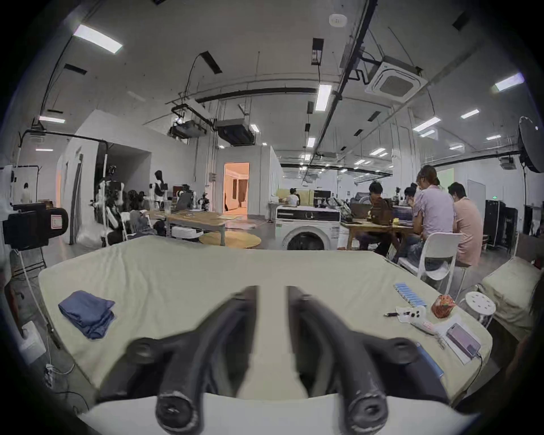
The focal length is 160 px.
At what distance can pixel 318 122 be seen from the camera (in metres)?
7.053

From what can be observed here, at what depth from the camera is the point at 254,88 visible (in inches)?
179.83

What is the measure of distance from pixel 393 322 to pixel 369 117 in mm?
8642

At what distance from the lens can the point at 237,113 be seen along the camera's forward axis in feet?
21.429

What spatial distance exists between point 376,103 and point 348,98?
1243mm

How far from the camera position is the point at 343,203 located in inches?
62.72

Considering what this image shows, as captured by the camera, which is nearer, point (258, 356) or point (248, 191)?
point (258, 356)

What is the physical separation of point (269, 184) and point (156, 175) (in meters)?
4.214

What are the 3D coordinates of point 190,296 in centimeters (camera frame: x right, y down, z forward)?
(-29.5, 28.5, 48.9)

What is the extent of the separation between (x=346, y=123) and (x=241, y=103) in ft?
17.245

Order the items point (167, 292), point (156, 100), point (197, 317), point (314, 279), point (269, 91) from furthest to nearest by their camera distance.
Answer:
1. point (156, 100)
2. point (269, 91)
3. point (314, 279)
4. point (167, 292)
5. point (197, 317)

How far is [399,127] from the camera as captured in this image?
4446 mm

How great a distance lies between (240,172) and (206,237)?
5.162 m

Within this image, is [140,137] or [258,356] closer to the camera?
[258,356]

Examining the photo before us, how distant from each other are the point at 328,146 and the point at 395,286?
29.431ft

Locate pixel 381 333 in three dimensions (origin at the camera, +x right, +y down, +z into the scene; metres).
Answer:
(0.312, 0.330, 0.309)

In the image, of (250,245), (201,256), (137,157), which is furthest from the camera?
(137,157)

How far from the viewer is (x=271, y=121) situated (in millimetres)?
7302

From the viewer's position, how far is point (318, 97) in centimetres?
300.6

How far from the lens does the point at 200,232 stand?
3.087 metres

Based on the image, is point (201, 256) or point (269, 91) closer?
point (201, 256)

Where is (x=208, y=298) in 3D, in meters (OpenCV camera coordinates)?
(-0.224, 0.287, 0.498)

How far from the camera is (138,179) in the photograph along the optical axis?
3.864 m
